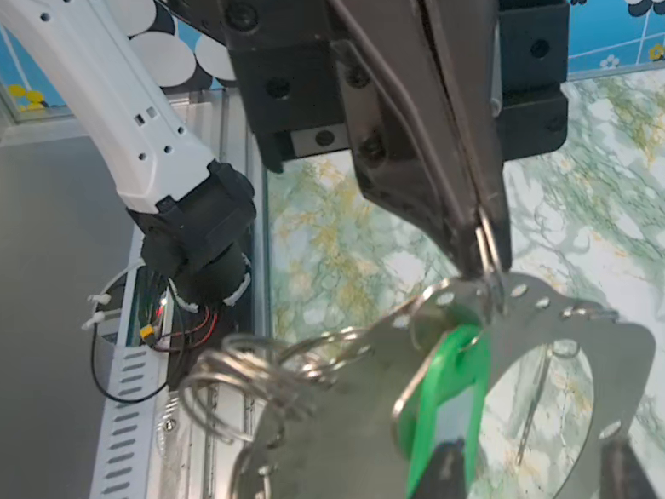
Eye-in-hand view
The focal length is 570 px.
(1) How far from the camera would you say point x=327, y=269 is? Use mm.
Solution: 582 mm
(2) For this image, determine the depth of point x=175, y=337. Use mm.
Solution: 555 mm
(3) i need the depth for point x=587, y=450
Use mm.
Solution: 204 mm
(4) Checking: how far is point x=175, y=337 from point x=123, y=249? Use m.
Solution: 0.103 m
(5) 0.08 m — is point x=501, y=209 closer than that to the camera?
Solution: No
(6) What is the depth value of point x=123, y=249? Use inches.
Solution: 23.9 in
